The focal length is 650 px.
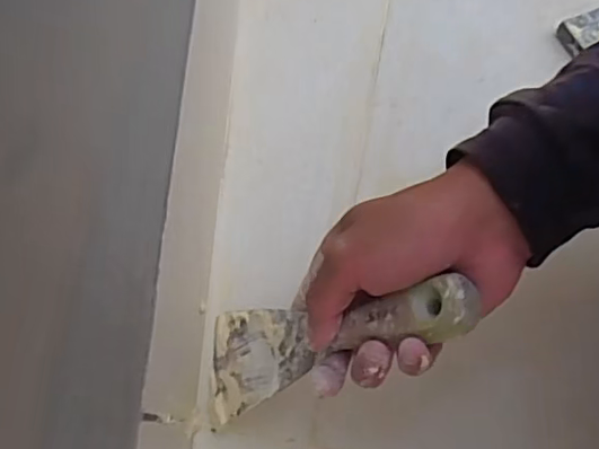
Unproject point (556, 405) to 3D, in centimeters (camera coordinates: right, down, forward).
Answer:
(16.8, 11.8, 41.9)

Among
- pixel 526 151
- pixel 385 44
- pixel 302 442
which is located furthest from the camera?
pixel 385 44

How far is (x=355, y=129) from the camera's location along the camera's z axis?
49.6 cm

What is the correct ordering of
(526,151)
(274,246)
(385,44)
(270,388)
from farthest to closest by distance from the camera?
(385,44)
(274,246)
(270,388)
(526,151)

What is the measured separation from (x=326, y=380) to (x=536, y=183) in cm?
14.1

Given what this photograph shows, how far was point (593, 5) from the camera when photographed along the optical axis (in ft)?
1.723

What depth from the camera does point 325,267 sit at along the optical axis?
1.027ft

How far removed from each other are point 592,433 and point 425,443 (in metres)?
0.108

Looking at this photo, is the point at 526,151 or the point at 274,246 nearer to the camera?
the point at 526,151

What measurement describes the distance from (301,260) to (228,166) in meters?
0.088

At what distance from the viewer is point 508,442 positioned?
1.377 feet

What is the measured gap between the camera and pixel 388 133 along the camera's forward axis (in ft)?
1.625

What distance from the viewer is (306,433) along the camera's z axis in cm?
42.6

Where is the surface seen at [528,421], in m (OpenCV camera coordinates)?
(0.150, 0.129, 0.421)

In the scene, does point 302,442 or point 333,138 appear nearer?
point 302,442

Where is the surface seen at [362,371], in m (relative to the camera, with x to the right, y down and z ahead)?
(0.031, 0.072, 0.320)

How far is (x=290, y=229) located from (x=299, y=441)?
14.7 cm

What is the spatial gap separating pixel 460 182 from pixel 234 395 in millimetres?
207

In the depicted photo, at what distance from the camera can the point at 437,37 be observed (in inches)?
20.58

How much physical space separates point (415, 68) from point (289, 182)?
0.140 metres

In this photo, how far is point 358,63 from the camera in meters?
0.515

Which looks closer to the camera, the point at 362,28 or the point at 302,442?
the point at 302,442

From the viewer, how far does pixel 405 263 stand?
0.301 metres
